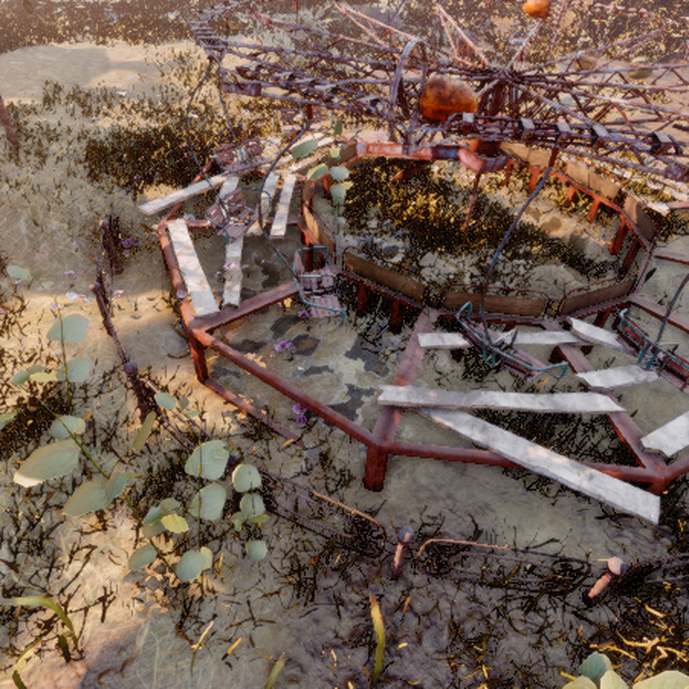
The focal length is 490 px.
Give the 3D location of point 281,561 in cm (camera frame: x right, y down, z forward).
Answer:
(-71, 243, 579)

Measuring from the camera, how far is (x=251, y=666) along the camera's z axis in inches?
200

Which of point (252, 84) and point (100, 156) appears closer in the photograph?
point (252, 84)

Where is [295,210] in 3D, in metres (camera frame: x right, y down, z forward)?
(-1.11, -3.11, 10.92)

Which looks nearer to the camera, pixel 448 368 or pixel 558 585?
pixel 558 585

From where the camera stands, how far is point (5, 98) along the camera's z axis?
46.6 feet

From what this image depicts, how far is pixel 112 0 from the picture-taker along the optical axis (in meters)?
25.3

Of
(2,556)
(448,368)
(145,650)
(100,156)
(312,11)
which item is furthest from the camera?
(312,11)

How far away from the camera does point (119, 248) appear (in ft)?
31.4

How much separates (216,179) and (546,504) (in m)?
8.73

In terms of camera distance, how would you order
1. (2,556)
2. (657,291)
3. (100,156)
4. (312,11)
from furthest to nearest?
(312,11) > (100,156) > (657,291) > (2,556)

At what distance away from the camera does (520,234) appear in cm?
1054

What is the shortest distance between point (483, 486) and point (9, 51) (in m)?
22.4

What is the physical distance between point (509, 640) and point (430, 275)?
5993mm

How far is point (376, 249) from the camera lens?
10137 millimetres

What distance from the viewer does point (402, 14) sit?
29.6 metres

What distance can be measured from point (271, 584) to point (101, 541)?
6.73ft

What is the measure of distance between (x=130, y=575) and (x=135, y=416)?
7.75 feet

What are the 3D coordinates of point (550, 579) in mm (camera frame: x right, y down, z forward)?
(2077, 2337, 5134)

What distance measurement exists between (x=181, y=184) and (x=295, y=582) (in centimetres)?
915

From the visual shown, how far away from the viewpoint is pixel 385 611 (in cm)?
536

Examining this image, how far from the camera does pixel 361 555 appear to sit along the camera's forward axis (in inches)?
222

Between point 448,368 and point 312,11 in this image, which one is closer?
point 448,368
